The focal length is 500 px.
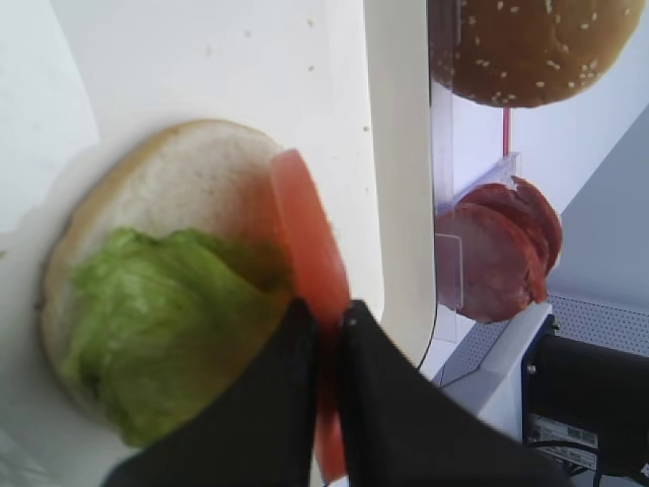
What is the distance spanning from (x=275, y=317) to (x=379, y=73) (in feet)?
0.413

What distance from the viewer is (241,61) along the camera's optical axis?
154 millimetres

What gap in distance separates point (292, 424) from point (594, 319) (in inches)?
65.88

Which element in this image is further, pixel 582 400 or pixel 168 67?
pixel 582 400

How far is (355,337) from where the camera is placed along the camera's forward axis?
9.6 centimetres

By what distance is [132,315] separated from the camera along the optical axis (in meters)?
0.109

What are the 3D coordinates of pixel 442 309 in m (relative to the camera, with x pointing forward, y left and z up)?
(0.249, -0.059, -0.045)

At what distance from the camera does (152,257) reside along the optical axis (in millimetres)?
112

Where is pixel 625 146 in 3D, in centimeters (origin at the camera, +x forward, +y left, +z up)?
(135.1, -80.7, 19.8)

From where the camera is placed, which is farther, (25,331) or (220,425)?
(25,331)

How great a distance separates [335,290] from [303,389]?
2.9 centimetres

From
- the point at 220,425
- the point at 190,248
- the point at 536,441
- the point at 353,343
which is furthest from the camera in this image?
the point at 536,441

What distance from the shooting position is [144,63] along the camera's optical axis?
12.8 cm

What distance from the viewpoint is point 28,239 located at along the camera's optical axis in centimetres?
11.2

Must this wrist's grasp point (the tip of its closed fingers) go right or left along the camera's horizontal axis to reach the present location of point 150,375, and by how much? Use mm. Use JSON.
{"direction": "left", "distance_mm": 41}

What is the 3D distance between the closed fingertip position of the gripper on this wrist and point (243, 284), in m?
0.024

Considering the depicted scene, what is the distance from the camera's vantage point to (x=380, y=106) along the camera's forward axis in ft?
0.712

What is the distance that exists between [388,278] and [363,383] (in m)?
0.168

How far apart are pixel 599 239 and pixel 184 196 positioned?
158.3 centimetres

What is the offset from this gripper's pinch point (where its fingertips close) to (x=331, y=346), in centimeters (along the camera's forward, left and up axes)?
(-1.3, 0.0, 0.1)

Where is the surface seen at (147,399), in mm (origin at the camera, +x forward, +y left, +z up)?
(113, 40, -40)

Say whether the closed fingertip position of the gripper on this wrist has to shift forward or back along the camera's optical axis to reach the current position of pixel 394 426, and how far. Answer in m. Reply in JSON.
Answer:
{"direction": "back", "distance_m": 0.055}

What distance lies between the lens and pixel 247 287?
4.87 inches

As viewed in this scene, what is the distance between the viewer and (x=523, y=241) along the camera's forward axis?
23.9cm

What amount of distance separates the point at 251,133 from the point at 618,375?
0.368 meters

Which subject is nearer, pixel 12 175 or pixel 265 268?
pixel 12 175

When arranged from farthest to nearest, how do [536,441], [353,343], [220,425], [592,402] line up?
[536,441]
[592,402]
[353,343]
[220,425]
